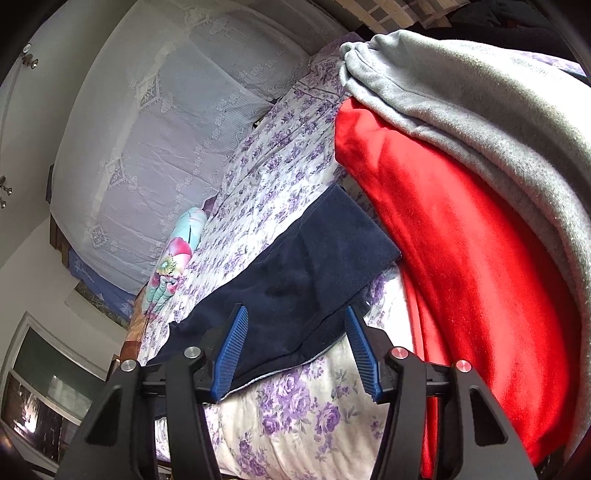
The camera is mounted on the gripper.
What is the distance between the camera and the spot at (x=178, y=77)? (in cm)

Roughly 62.1cm from the viewpoint.

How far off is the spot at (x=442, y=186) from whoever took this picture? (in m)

Around 0.110m.

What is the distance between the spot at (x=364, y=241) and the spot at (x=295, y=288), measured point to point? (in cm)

Somewhere around 7.7cm.

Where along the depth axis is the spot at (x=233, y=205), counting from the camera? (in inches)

Estimated at 31.8in.

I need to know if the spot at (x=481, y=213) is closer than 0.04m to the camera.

No

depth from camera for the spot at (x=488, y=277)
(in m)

Roughly 0.075m.

